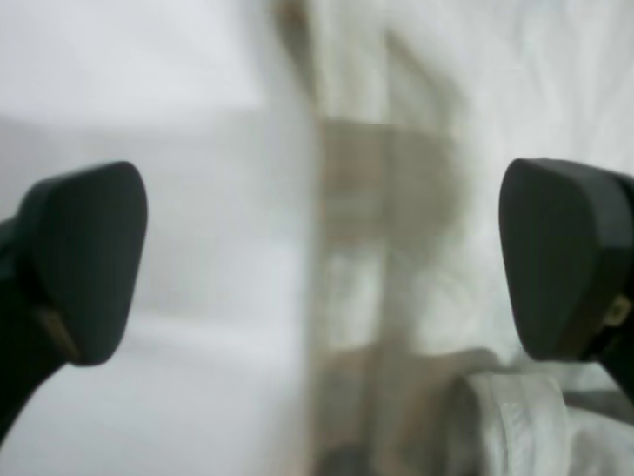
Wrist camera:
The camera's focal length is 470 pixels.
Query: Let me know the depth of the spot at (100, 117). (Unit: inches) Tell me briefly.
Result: The range from the camera to the spot at (100, 117) is 7 inches.
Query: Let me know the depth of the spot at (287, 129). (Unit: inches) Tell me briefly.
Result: The spot at (287, 129) appears at a camera distance of 6 inches.
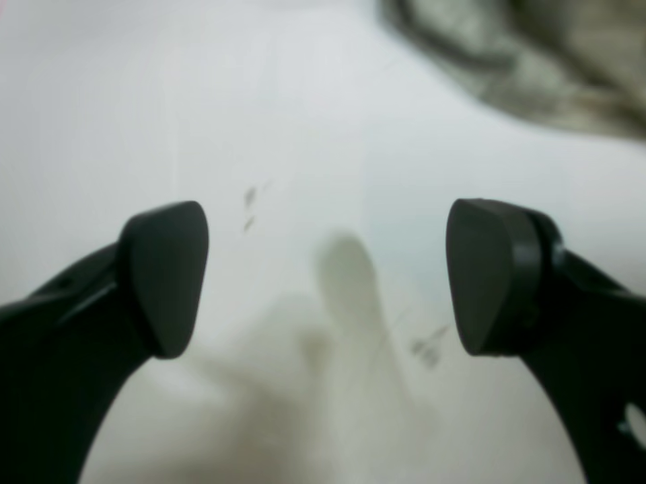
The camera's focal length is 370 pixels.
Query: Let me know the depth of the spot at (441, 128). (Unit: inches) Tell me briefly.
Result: The range from the camera to the spot at (441, 128) is 8 inches.
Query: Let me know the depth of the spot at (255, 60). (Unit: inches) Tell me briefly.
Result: The spot at (255, 60) appears at a camera distance of 10 inches.
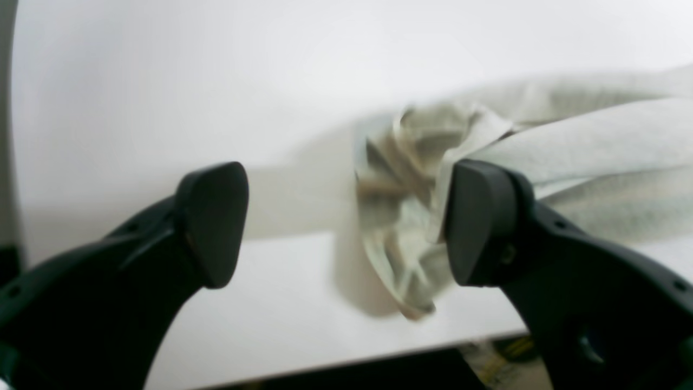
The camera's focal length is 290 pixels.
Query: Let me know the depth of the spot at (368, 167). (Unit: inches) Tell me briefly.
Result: The range from the camera to the spot at (368, 167) is 10 inches.
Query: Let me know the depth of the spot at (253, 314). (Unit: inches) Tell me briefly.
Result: The spot at (253, 314) appears at a camera distance of 10 inches.
